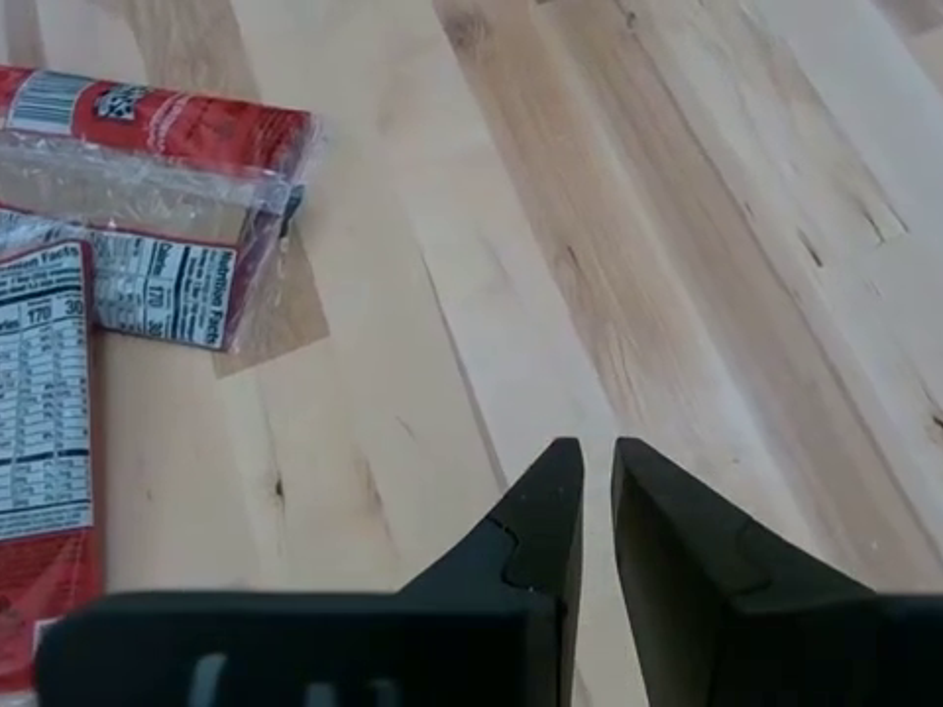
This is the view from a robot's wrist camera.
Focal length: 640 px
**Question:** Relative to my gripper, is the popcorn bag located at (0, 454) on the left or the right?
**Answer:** My answer: left.

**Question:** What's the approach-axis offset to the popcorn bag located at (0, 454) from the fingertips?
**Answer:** 97 mm.

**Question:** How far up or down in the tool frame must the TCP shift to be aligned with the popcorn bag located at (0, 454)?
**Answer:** Move 53 mm down.

